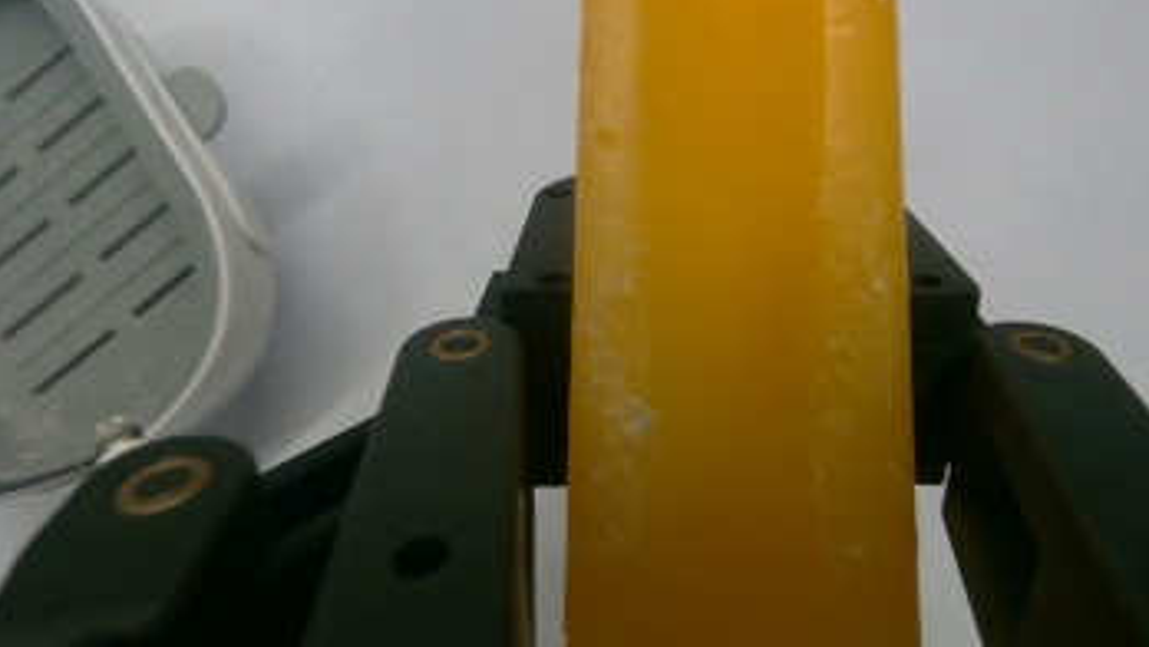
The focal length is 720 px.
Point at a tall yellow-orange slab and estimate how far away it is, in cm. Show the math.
Position in the image: (744, 549)
Edge pixels: (579, 250), (903, 250)
Size in the image = 903 - 579 = 324 px
True size: about 3.4 cm
Distance from the camera = focal length * true size / size in the image = 720 * 3.4 / 324 = 7.6 cm
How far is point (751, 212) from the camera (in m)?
0.074
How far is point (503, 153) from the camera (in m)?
0.219
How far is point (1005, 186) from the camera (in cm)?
22.9
